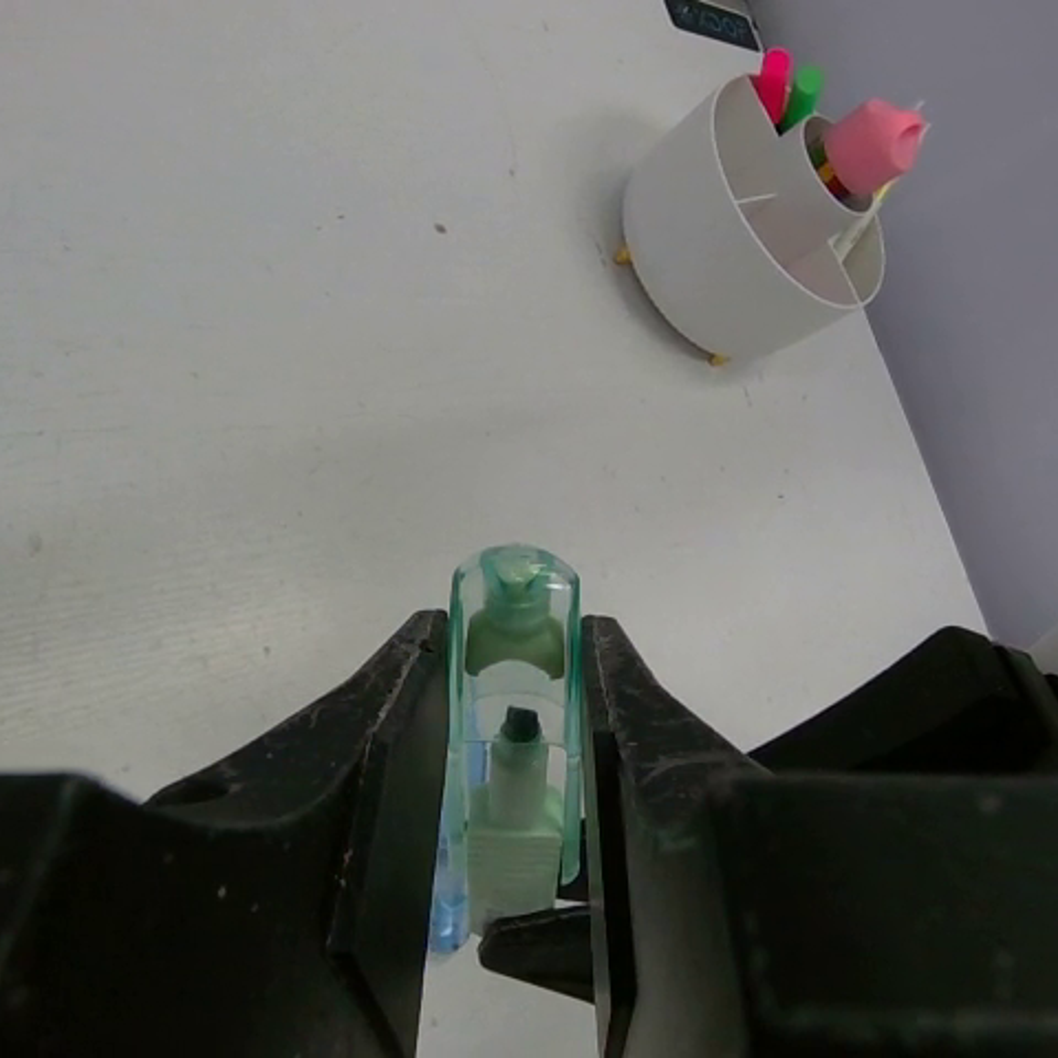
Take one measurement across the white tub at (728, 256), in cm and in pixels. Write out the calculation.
Real span ~ 14.0 cm
Opposite edges: (687, 116), (805, 338)
Span in the image = sqrt((805 - 687)**2 + (338 - 116)**2) = 251 px
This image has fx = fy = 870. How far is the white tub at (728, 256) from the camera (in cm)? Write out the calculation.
Distance = focal length * real span / span in the image = 870 * 14.0 / 251 = 48.5 cm
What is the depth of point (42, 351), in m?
0.319
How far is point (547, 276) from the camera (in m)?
0.488
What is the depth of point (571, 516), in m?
0.448
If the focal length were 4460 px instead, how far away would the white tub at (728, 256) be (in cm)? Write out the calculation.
Distance = focal length * real span / span in the image = 4460 * 14.0 / 251 = 248.8 cm
